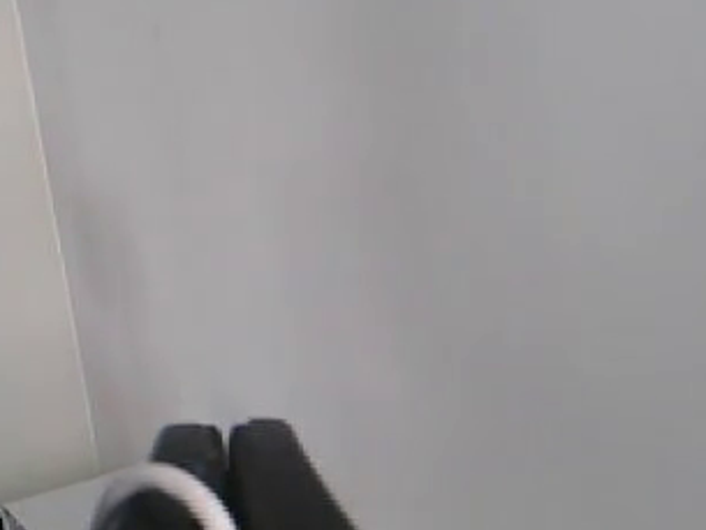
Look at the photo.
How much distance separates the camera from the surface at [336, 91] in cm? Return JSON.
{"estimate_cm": 108}
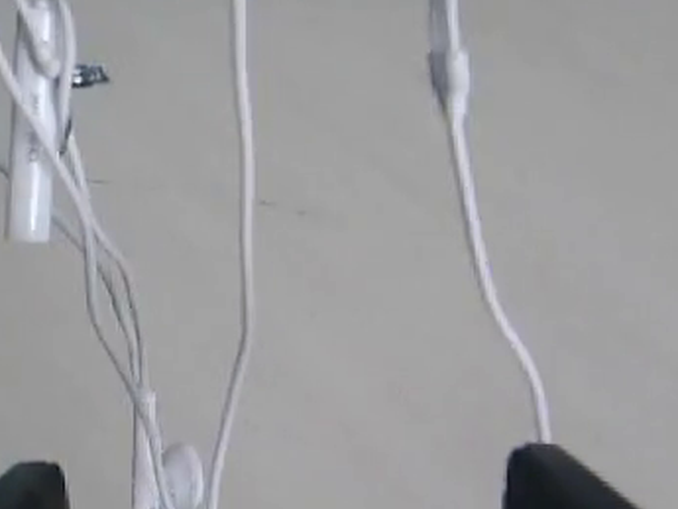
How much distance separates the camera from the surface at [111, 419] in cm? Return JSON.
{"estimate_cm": 49}
